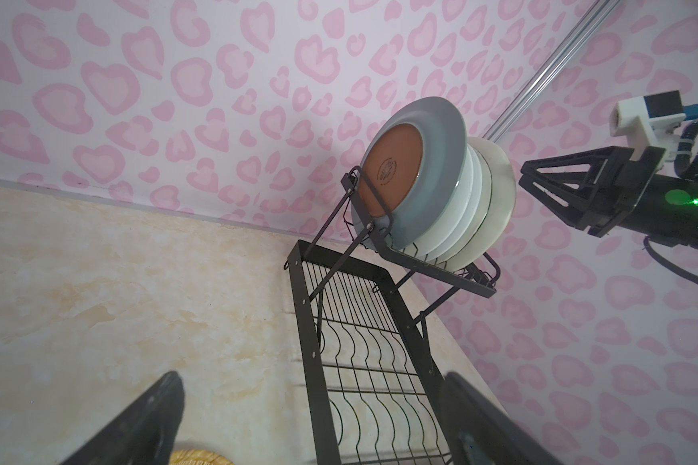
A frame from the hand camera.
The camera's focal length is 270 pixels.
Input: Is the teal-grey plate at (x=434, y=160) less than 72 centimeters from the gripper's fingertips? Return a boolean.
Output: true
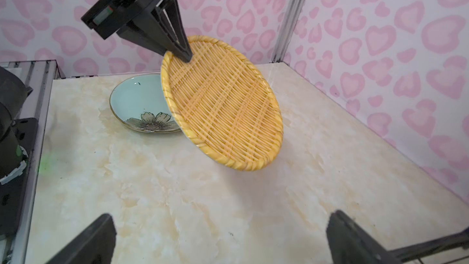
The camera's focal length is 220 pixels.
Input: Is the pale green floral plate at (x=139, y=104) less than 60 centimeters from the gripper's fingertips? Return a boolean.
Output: true
